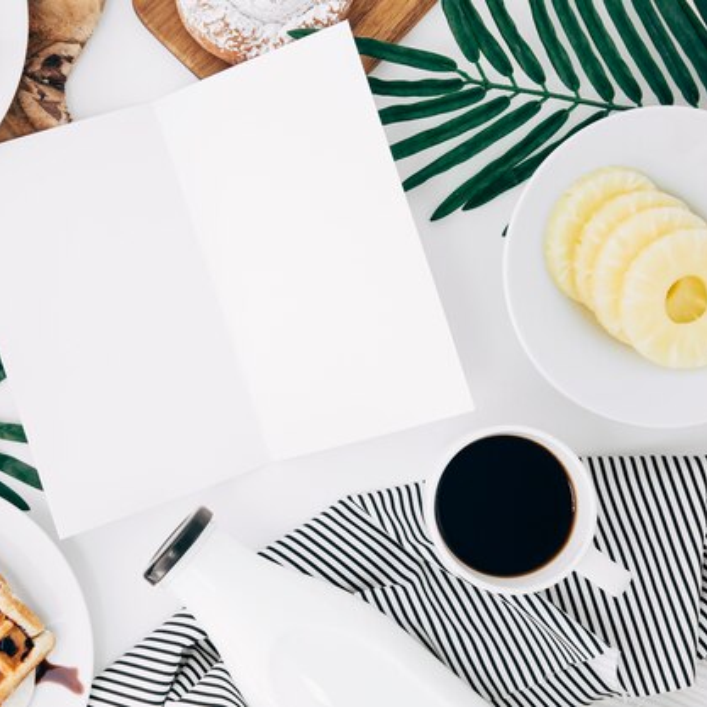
Can you estimate how far the white card right page at x=312, y=248 is from the plate of pineapple slices at x=650, y=267? Use a full sentence.
Going straight from the plate of pineapple slices at x=650, y=267 to the white card right page at x=312, y=248 covers 18.2 cm.
What's the spatial distance between the blank open white card at x=207, y=283 and the white card left page at x=104, y=317? Use a full sentence.
From the blank open white card at x=207, y=283 to the white card left page at x=104, y=317 it is 6.1 cm.
Tell me the distance from the viewpoint to the blank open white card. Use a full sentence.
The blank open white card appears at a camera distance of 78.1 cm.
Depth to the white card right page at x=312, y=248, please. Use a full sentence.
The estimated depth of the white card right page at x=312, y=248 from the camera is 76.5 cm.
Of the spot at pixel x=399, y=572 and the plate of pineapple slices at x=650, y=267, which lies nearer to the camera? Use a full sentence.
Of the two, the spot at pixel x=399, y=572 and the plate of pineapple slices at x=650, y=267, the one nearest the camera is the plate of pineapple slices at x=650, y=267.
